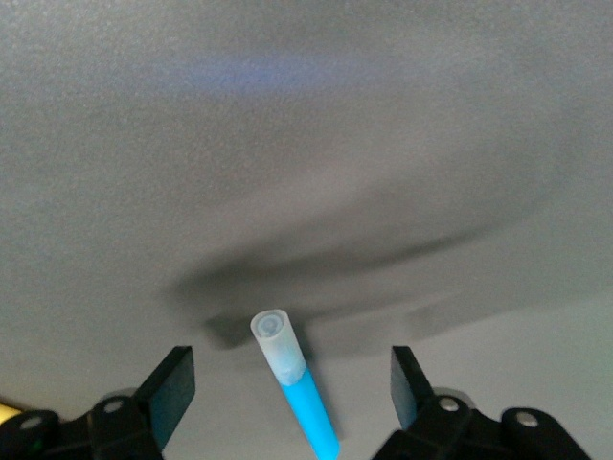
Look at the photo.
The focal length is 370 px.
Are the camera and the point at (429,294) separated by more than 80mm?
yes
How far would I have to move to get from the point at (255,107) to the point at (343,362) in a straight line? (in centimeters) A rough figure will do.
roughly 12cm
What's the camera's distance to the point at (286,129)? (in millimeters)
roughly 100mm
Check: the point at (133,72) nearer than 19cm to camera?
yes
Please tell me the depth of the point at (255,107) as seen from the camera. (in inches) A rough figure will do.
roughly 4in
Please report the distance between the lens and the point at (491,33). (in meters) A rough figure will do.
roughly 0.09m
